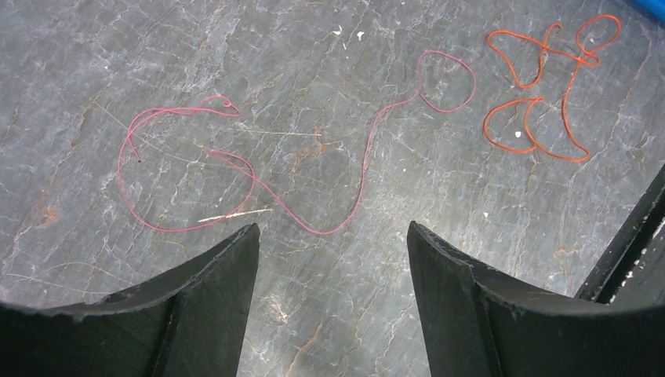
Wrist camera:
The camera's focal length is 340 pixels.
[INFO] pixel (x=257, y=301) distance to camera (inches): 12.4
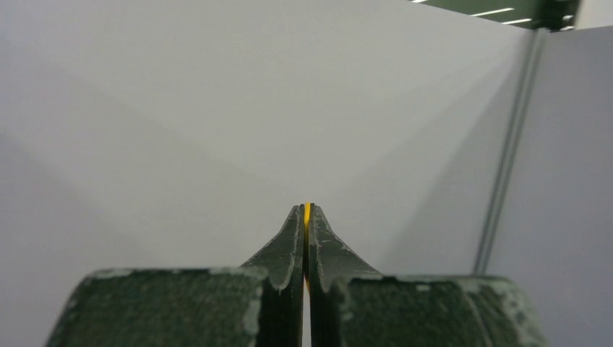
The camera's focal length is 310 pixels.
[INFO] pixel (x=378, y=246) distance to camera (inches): 29.6
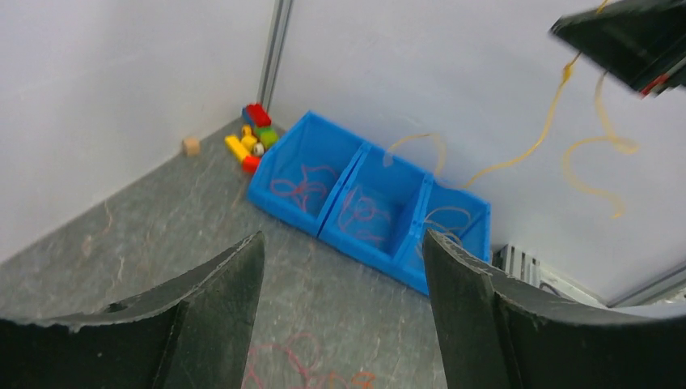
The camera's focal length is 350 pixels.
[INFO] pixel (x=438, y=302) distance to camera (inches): 4.9
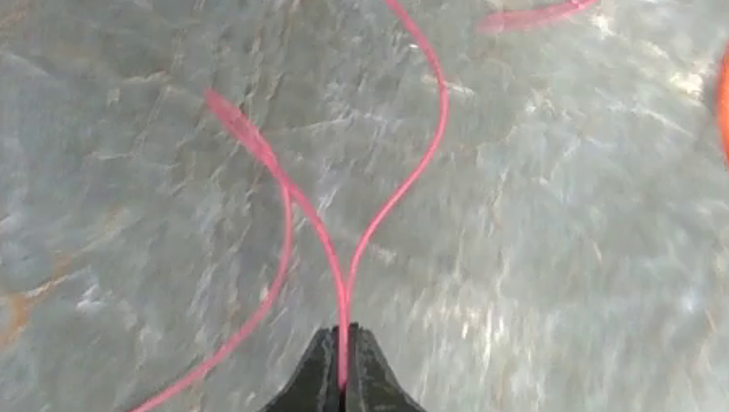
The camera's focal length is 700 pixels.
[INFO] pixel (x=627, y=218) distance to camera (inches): 6.7
